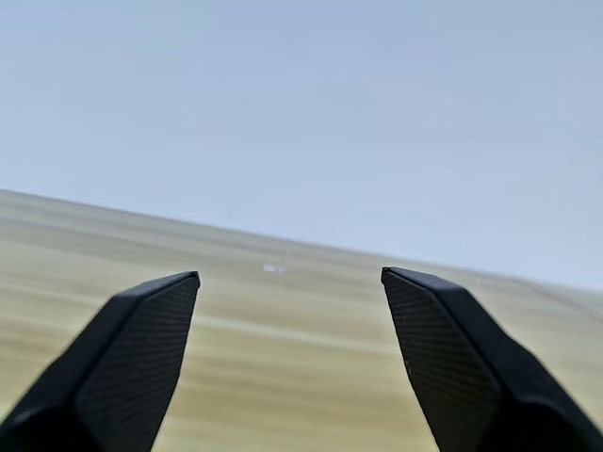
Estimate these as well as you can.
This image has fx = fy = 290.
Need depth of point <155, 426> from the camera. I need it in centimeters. About 7.4cm from the camera.
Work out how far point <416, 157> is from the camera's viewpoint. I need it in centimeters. Its depth is about 49.4cm.
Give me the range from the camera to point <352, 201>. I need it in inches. The camera is 20.8in from point <352, 201>.
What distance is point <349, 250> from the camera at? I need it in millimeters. Somewhere near 578mm.
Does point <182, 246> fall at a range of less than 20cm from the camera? no
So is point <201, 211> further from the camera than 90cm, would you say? no
